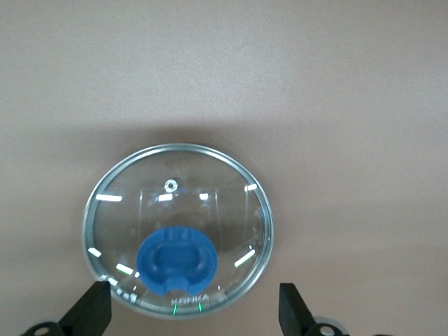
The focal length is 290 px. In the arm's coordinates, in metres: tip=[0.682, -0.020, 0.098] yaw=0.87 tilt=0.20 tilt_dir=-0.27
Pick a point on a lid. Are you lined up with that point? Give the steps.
Lid: pixel (178, 220)
Spot straight below the gripper: (194, 244)
Gap right in the picture ~ -0.014 m
Gap up in the picture ~ 0.000 m
Picture right, in the arm's axes = (cos(yaw), sin(yaw)) = (cos(0.87), sin(0.87)) = (0.645, 0.764)
Picture up, in the arm's axes = (-sin(yaw), cos(yaw)) = (-0.764, 0.645)
Move = gap right * picture right + gap up * picture up = -0.014 * (0.645, 0.764) + 0.000 * (-0.764, 0.645) = (-0.009, -0.011) m
Target = tip + move = (0.682, -0.020) + (-0.009, -0.011) = (0.673, -0.031) m
Distance to move = sqrt((-0.009)**2 + (-0.011)**2) = 0.014 m
Lined up (within 0.02 m)? 0.014 < 0.02, so yes
